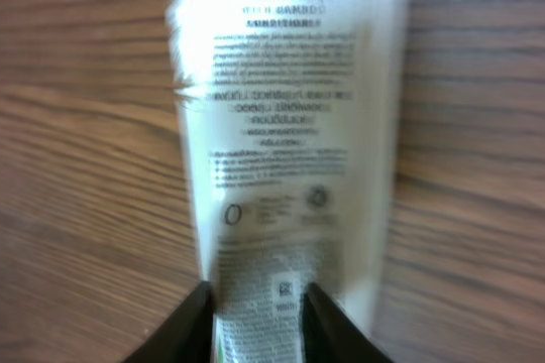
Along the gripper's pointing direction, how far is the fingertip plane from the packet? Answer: 17 mm.
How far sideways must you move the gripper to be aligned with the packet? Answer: 8 mm to the right.
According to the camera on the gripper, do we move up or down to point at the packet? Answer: Up.
